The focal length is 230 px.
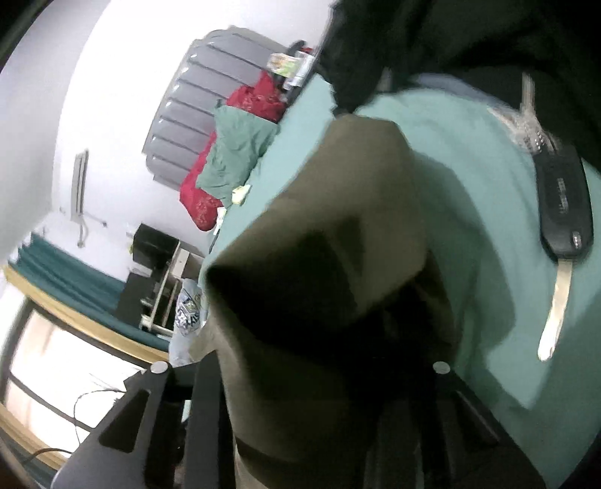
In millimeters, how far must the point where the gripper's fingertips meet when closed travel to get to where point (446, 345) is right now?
82

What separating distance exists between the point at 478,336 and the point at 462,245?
52mm

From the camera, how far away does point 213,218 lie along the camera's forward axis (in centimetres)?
148.1

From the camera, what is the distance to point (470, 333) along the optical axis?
87 mm

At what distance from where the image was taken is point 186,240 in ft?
6.833

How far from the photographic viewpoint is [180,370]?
0.236ft

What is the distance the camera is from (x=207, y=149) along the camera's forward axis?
1.390m

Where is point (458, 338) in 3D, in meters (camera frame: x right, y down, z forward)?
(0.080, 0.045, 0.092)

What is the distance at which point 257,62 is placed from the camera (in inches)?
47.33

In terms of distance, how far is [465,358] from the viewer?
83 millimetres

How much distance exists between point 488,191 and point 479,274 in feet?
0.165

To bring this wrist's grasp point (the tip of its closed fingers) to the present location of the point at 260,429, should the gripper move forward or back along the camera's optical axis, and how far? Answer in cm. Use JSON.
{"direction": "back", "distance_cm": 7.8}

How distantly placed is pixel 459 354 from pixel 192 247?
2327 millimetres

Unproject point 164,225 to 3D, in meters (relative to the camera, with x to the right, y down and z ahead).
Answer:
(-1.300, -0.236, 1.947)

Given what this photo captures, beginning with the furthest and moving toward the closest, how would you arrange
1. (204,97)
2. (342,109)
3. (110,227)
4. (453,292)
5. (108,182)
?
(110,227) → (108,182) → (204,97) → (342,109) → (453,292)

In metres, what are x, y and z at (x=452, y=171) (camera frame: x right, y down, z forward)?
(0.105, -0.054, 0.127)

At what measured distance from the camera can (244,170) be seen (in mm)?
1083

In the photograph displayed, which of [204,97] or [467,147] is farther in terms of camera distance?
[204,97]

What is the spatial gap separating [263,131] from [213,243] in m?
0.725

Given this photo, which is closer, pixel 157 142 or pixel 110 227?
pixel 157 142

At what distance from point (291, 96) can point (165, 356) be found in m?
1.925

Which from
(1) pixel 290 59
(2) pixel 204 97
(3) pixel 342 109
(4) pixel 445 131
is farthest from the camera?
(2) pixel 204 97

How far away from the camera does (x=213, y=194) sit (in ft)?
4.310

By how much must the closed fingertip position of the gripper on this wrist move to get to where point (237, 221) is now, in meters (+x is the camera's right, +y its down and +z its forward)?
(-0.233, -0.143, 0.704)

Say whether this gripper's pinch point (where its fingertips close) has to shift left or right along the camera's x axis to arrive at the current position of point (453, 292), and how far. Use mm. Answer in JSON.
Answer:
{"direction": "right", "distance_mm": 82}

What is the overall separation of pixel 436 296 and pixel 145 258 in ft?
7.619
